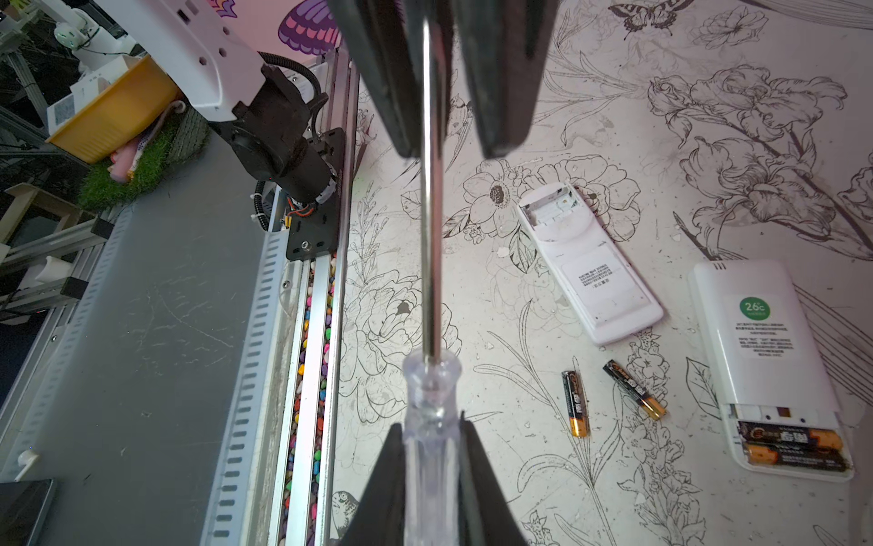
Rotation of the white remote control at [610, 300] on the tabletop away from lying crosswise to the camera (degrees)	71
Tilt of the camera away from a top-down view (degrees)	29
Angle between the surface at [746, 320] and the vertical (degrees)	88
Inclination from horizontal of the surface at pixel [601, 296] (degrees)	3
